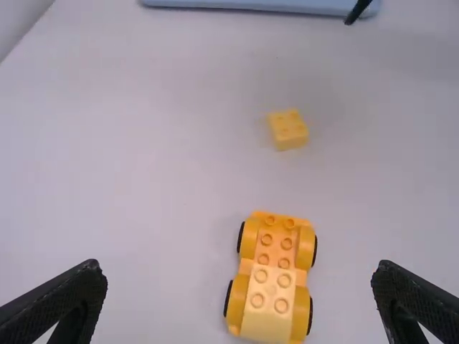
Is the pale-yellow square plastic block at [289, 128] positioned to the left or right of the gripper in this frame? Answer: right
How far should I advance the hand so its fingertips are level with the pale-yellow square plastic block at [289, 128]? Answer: approximately 8.0 inches
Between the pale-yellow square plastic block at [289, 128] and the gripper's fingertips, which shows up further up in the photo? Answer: the pale-yellow square plastic block at [289, 128]
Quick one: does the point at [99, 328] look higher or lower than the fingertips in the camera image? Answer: lower
